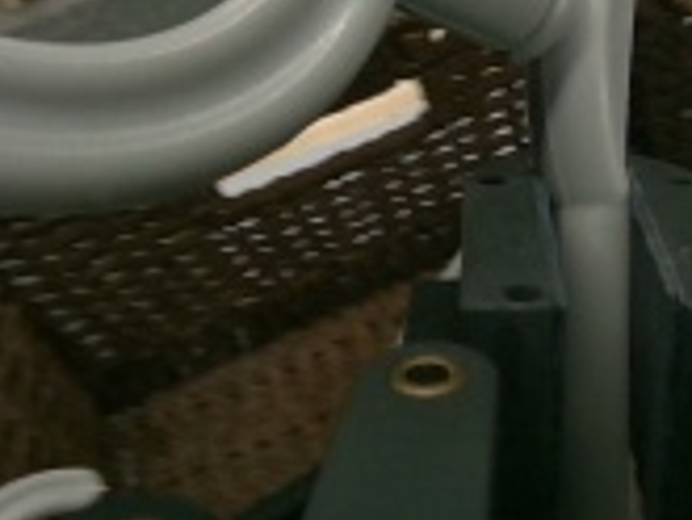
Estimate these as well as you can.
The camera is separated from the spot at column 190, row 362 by 388mm.
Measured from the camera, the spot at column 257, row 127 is 73mm away.
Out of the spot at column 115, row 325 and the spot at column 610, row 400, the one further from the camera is the spot at column 115, row 325.
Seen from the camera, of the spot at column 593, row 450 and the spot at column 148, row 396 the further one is the spot at column 148, row 396.
